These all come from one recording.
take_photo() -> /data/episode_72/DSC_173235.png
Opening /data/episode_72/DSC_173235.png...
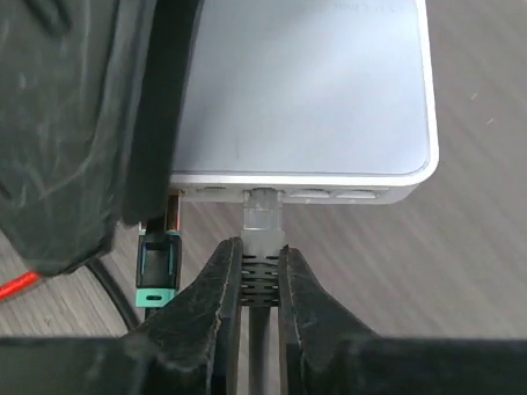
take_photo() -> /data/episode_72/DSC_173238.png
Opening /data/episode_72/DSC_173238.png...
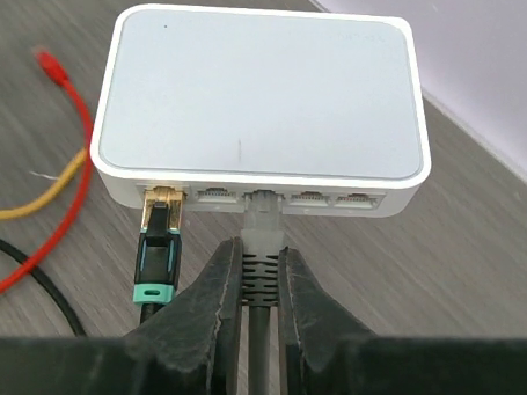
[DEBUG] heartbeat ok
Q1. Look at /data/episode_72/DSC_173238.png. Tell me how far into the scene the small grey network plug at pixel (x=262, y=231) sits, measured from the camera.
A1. I'd say 14.6 centimetres.

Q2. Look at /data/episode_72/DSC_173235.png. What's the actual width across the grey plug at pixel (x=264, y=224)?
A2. 1.1 centimetres or so.

